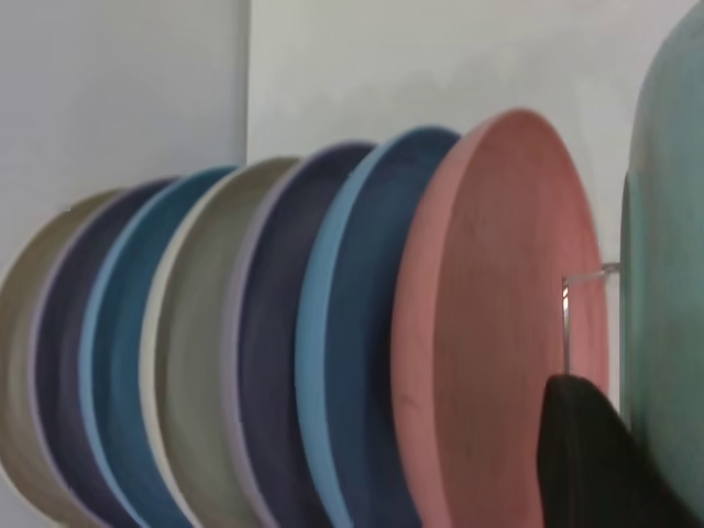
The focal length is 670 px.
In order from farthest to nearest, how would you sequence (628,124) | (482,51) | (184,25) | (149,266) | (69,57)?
(184,25) → (69,57) → (482,51) → (628,124) → (149,266)

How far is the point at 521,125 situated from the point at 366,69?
0.220 metres

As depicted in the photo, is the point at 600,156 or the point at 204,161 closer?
the point at 600,156

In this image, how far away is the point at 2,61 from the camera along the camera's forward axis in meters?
0.445

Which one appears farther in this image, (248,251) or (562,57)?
(562,57)

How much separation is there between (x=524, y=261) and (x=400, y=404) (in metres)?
0.119

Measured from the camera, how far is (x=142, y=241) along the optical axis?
11.67 inches

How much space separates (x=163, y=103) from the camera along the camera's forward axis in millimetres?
537

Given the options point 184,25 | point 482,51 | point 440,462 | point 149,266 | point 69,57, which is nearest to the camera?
point 440,462

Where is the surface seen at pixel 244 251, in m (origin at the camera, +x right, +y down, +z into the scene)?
(-0.044, -0.008, 0.255)

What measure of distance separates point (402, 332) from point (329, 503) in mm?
71

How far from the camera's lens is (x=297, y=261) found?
275mm

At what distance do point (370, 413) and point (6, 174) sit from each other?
12.87 inches

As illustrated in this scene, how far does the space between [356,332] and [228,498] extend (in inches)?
3.77

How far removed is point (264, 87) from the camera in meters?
0.511

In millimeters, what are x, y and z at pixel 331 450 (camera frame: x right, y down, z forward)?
(-10, 61, 232)

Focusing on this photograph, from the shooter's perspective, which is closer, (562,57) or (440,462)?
(440,462)

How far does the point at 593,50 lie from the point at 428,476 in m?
0.282

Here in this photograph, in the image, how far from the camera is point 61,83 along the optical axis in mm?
475

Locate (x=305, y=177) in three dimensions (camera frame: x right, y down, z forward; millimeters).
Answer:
(-22, -39, 278)

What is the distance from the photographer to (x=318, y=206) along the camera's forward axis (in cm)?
28.6

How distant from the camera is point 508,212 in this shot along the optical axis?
0.292m

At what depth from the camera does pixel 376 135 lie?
0.455 m
